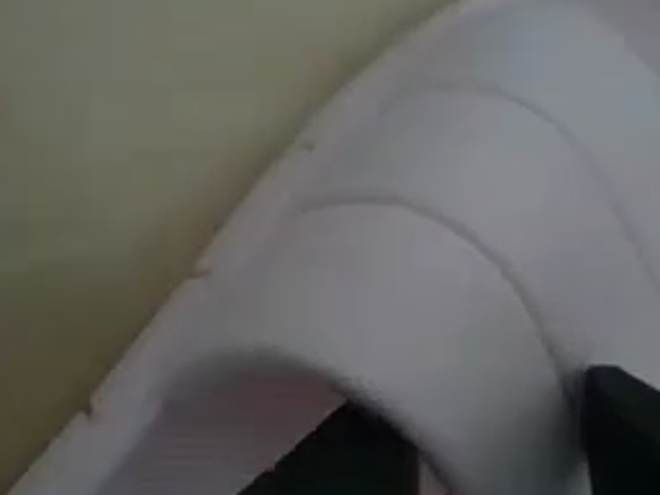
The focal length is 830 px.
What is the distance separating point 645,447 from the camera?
78 millimetres

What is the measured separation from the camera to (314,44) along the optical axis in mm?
145

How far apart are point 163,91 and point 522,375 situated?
0.073 meters

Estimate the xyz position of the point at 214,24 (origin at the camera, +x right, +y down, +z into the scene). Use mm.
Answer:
(-18, -36, 139)

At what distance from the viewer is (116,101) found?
135 mm

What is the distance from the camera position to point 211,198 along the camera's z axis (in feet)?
0.464

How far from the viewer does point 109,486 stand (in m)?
0.128

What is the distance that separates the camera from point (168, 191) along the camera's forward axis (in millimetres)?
139

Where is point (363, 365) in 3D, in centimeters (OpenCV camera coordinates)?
(0.4, 1.3, 9.4)

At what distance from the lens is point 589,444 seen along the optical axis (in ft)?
0.316

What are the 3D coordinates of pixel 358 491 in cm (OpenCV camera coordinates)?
(0.2, 2.0, 6.9)

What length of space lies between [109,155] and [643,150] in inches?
3.69

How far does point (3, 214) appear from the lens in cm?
13.1

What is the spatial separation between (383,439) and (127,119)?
0.077 metres

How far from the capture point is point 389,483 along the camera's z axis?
74 mm
